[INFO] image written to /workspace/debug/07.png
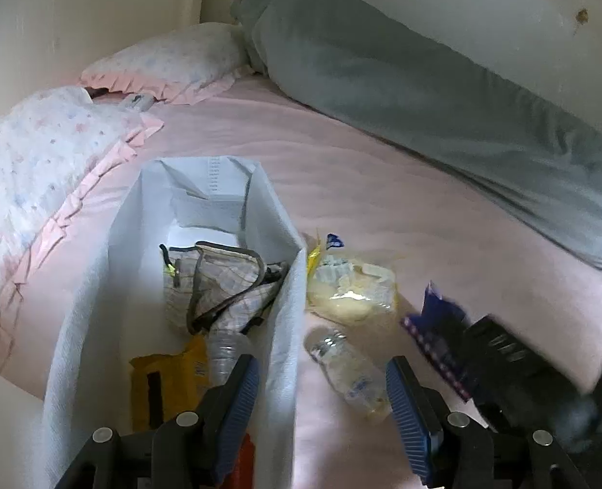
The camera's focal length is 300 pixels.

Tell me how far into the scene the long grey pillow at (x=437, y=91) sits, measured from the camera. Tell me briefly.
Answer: 475 mm or so.
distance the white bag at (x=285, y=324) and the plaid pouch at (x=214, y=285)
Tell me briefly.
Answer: 71 mm
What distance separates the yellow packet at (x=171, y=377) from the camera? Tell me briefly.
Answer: Close to 161 mm.
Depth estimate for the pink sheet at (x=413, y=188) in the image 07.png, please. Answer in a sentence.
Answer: It's roughly 432 mm from the lens.
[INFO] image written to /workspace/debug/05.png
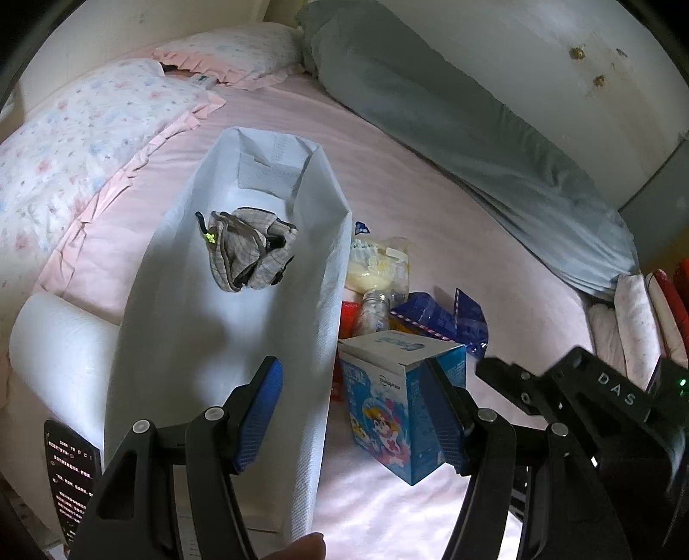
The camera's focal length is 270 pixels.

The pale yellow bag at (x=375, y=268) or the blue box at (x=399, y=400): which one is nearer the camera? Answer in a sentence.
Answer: The blue box is nearer the lens.
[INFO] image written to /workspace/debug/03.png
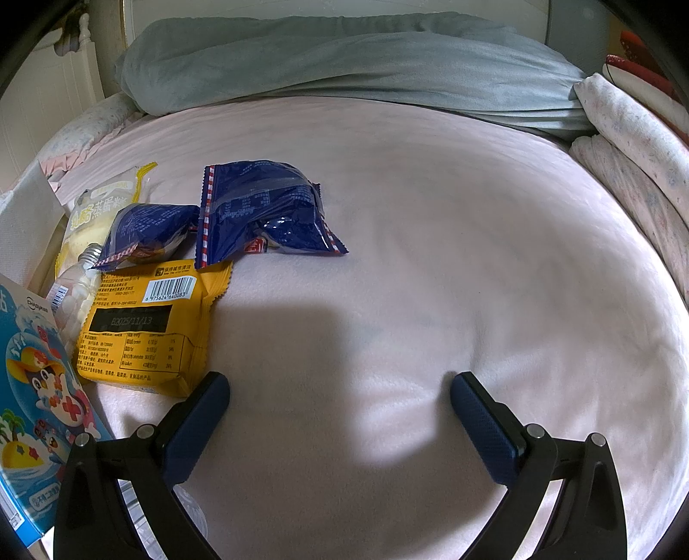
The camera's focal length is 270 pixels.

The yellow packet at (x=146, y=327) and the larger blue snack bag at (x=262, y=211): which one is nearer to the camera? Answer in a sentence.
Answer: That would be the yellow packet.
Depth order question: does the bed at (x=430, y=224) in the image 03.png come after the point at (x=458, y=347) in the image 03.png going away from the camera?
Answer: Yes
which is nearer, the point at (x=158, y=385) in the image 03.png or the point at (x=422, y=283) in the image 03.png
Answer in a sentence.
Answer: The closer one is the point at (x=158, y=385) in the image 03.png.
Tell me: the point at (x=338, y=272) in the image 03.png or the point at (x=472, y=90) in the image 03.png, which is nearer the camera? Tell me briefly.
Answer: Closer: the point at (x=338, y=272) in the image 03.png
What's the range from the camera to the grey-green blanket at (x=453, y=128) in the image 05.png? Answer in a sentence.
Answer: It's 471 mm away.
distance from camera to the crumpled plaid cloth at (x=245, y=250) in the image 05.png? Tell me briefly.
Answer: 188 mm or so.
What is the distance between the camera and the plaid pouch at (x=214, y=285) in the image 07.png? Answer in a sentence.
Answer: The depth is 196 mm.
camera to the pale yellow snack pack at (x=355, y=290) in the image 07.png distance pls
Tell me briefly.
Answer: About 239 mm.
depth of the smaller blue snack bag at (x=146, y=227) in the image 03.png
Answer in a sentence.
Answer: The depth is 97 mm.
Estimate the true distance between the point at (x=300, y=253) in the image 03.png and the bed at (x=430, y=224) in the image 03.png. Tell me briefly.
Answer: Best guess: 77 mm.
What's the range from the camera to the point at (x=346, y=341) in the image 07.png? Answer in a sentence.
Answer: That's 225 mm.
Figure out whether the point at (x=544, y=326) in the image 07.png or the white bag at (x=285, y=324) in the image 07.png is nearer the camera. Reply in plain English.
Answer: The white bag at (x=285, y=324) in the image 07.png, by the look of it.
